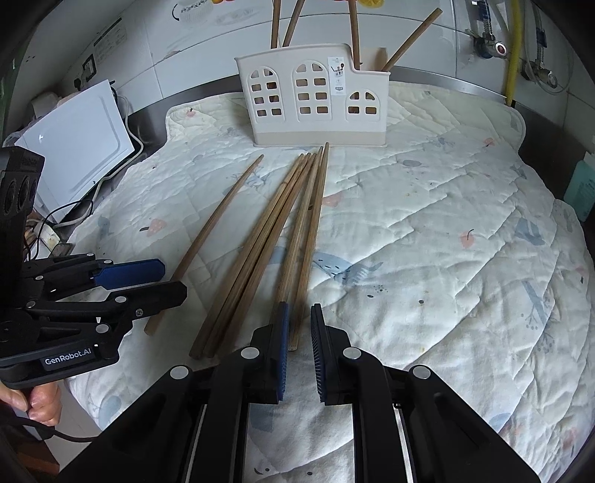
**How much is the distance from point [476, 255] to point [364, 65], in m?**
0.279m

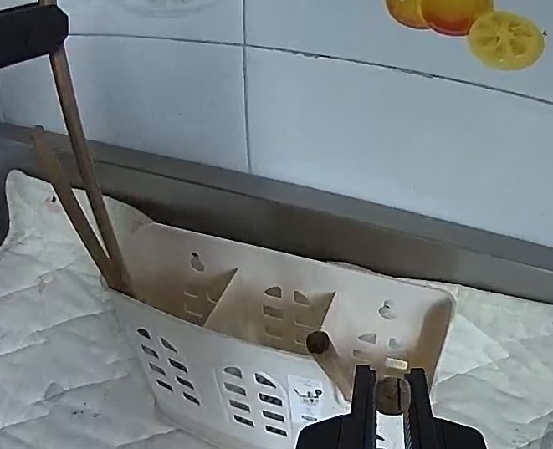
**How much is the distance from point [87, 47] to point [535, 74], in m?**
0.362m

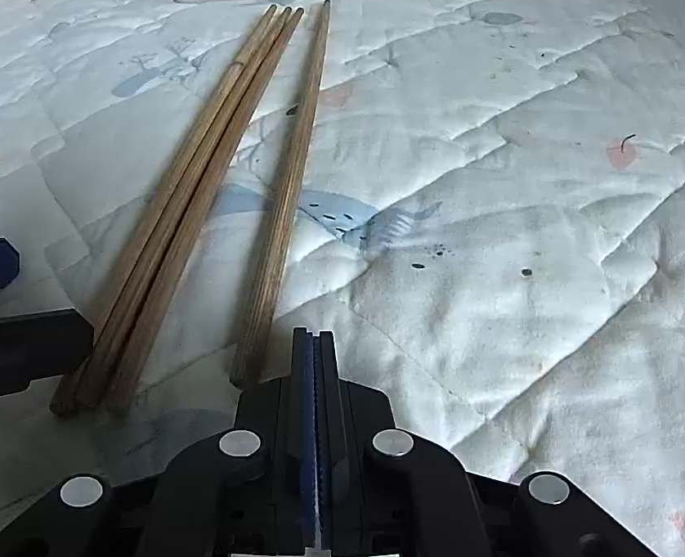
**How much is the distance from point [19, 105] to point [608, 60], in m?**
0.326m

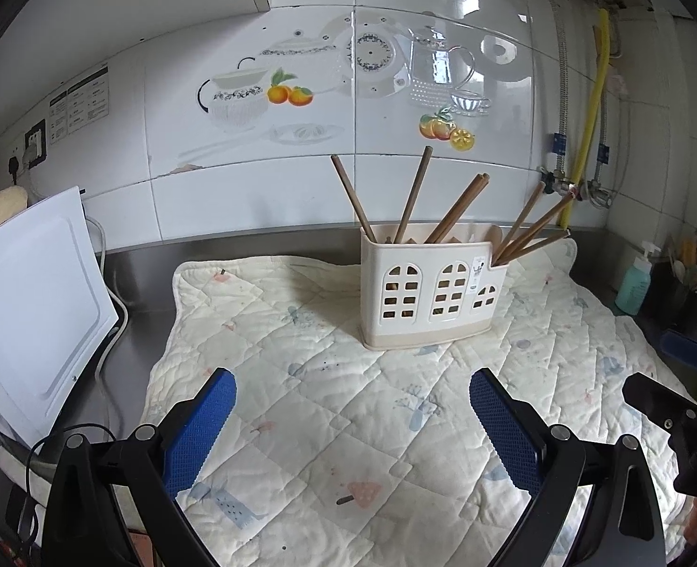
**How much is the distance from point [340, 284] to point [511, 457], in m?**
0.390m

